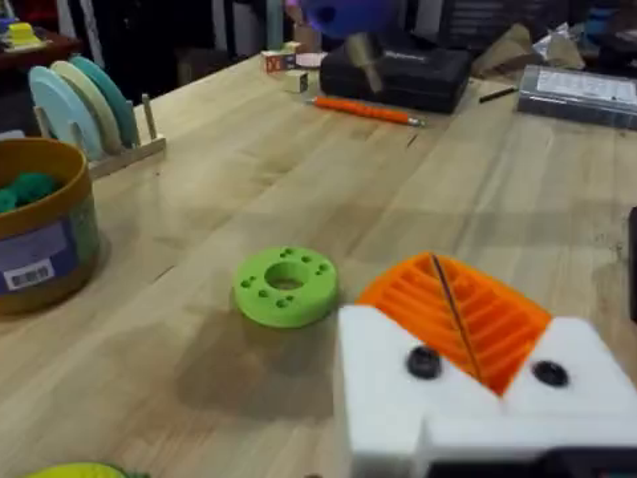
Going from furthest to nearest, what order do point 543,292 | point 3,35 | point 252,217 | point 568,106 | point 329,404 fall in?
1. point 3,35
2. point 568,106
3. point 252,217
4. point 543,292
5. point 329,404

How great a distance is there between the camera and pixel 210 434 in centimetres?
31.3

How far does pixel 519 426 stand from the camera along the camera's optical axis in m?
0.09

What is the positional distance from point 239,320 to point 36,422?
154 mm

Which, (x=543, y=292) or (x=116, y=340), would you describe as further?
(x=543, y=292)

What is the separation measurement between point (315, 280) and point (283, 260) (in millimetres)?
39

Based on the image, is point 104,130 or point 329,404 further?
point 104,130

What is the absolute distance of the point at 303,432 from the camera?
12.39 inches

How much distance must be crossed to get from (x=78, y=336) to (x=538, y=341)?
1.169 feet

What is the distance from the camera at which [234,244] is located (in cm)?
48.2

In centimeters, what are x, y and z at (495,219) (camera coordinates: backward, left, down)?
(-52.7, -19.3, -2.1)

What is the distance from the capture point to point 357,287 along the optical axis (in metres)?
0.43

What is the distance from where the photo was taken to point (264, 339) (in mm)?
380

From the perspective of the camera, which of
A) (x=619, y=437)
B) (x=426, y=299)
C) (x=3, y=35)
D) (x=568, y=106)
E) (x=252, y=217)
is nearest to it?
(x=619, y=437)

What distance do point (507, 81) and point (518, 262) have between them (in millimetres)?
597

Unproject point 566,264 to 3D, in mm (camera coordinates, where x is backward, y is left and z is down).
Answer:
(-466, -239, 25)

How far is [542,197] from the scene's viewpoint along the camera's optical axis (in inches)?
22.44

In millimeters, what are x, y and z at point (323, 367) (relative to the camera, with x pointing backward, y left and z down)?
(-359, -4, 95)

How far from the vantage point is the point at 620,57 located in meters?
1.23

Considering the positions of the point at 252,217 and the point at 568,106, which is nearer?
the point at 252,217

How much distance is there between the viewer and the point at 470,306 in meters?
0.14

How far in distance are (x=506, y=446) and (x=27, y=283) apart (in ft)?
1.27

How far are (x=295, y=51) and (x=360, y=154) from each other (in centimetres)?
44.0
